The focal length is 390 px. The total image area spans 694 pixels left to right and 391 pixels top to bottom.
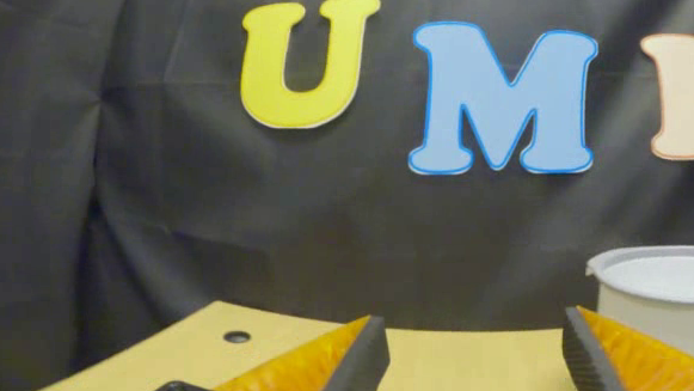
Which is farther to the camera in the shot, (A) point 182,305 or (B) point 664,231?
(A) point 182,305

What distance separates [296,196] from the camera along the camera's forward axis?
900 mm

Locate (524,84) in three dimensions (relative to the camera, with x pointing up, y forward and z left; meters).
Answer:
(0.270, 0.718, -0.374)

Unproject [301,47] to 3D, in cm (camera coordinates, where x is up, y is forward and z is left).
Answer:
(40.9, 89.7, 13.4)

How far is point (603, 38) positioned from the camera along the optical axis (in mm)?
647

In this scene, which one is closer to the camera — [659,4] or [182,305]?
[659,4]

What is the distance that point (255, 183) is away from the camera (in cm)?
94.3

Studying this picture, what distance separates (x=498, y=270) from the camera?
0.779 meters

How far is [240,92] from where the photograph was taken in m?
0.953

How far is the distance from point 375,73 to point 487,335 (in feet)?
2.255

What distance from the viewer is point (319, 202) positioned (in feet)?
2.888

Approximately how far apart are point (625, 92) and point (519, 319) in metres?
0.652

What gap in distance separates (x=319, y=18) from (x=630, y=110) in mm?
804

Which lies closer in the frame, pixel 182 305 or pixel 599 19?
pixel 599 19

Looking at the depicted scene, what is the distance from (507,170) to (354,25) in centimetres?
53.1

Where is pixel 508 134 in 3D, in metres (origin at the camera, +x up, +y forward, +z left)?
(0.144, 0.741, -0.337)

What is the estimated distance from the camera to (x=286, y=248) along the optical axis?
91.4 centimetres

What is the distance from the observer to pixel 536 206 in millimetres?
745

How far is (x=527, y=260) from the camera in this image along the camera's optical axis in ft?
2.484

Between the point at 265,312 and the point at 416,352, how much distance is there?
0.382 metres

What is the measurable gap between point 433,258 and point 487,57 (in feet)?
1.700
